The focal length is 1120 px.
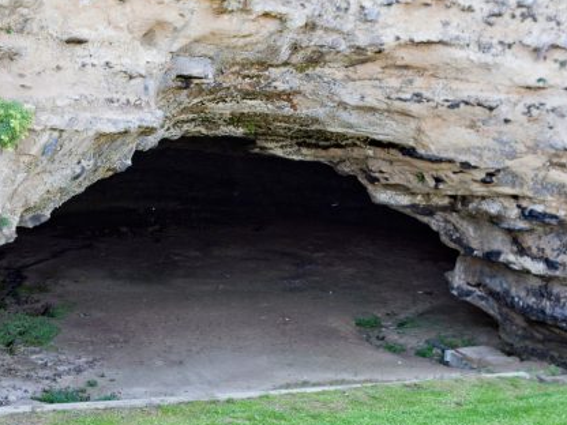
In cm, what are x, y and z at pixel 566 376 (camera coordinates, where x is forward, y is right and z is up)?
(1884, 472, -275)

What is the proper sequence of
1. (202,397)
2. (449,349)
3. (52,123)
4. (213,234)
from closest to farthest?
(52,123) → (202,397) → (449,349) → (213,234)

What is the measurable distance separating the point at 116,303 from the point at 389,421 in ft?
25.7

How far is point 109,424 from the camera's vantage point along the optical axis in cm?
1504

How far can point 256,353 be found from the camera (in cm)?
1998

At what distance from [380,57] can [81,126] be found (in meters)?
4.98

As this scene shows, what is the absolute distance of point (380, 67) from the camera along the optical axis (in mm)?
17284

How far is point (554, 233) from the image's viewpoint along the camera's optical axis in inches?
746

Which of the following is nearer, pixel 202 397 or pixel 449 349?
pixel 202 397

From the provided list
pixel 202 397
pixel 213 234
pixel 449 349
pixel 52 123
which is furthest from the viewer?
pixel 213 234

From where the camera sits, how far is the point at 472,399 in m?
16.9

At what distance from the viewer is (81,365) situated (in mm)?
18794

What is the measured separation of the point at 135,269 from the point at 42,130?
9728 millimetres

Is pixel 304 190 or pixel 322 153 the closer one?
pixel 322 153

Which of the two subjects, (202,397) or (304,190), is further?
(304,190)

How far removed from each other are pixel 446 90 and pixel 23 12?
6.79m

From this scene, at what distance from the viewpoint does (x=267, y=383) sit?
60.8 feet

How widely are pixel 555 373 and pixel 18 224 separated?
9.35 meters

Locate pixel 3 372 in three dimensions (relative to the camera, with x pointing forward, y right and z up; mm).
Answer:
(18101, -4615, -2638)

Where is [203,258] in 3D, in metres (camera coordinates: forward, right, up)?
(24.84, -1.78, -1.02)

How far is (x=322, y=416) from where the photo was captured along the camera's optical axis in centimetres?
1585

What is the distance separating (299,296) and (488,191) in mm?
5678

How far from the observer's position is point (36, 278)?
22.1 meters
